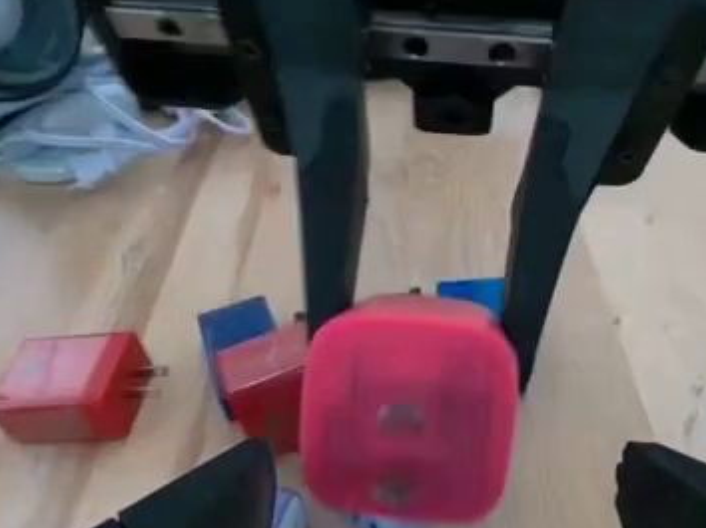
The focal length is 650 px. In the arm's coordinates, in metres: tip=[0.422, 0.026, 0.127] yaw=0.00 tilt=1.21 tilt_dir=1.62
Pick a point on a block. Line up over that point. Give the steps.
Block: at (403, 407)
Where the gripper would land: (440, 458)
Error right in the image ≈ -0.005 m
Error up in the image ≈ 0.000 m
Image right, in the arm's axes = (cos(yaw), sin(yaw)) = (cos(0.00), sin(0.00)) = (1.000, 0.000)
Image up, in the arm's axes = (-sin(yaw), cos(yaw)) = (0.000, 1.000)
Move = error right × image right + error up × image up = -0.005 × (1.000, 0.000) + 0.000 × (0.000, 1.000) = (-0.005, 0.000) m
Target = tip + move = (0.422, 0.026) + (-0.005, 0.000) = (0.417, 0.026) m
Distance to move = √((-0.005)² + 0.000²) = 0.005 m
Lined up to begin with (within 0.02 m)? 0.005 < 0.02, so yes
